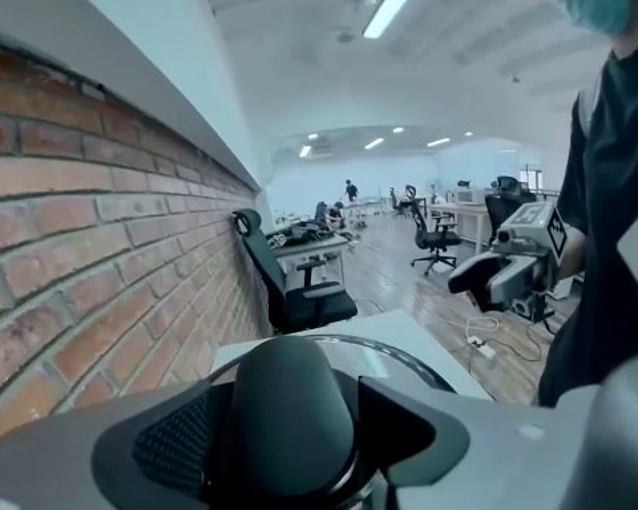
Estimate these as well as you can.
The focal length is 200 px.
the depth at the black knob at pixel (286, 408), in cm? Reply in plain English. The range from the camera to the black knob at pixel (286, 408) is 6.9 centimeters.
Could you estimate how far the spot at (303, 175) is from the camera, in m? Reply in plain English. The distance between the lens and the spot at (303, 175) is 5.499 meters.
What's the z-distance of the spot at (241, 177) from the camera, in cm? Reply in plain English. The spot at (241, 177) lies at roughly 151.0 centimeters from the camera.
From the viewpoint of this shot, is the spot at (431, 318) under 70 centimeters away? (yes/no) no
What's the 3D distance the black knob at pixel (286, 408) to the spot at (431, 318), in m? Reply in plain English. Going straight from the black knob at pixel (286, 408) to the spot at (431, 318) covers 2.014 meters.
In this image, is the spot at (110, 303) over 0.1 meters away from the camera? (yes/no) yes
